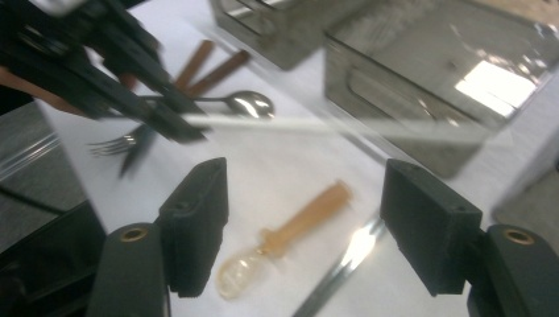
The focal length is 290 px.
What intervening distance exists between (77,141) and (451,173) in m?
0.37

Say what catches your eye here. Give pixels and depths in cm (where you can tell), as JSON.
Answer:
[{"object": "metal spoon", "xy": [247, 101], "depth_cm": 30.2}, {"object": "white stick", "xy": [297, 126]}, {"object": "metal rod", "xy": [343, 264], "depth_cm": 21.7}]

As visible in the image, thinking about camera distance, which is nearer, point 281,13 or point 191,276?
point 191,276

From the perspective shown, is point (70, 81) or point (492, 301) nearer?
point (492, 301)

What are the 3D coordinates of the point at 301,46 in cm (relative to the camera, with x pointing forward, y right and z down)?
(31.8, 2.5, -12.4)

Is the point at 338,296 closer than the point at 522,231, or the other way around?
the point at 522,231

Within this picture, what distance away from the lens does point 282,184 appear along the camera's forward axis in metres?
0.26

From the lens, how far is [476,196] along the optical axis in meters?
0.23

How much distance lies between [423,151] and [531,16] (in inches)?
10.08

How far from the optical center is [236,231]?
0.24 m

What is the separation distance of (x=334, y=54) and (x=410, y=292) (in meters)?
0.20

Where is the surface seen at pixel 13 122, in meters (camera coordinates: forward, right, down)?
(1.230, -1.146, -0.157)

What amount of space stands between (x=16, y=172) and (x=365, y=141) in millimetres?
1375

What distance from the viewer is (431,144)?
0.23 metres

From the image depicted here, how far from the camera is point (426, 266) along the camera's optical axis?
0.08 meters

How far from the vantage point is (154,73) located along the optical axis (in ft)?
0.64

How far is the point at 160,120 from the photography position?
0.628 ft

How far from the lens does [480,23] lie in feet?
1.12
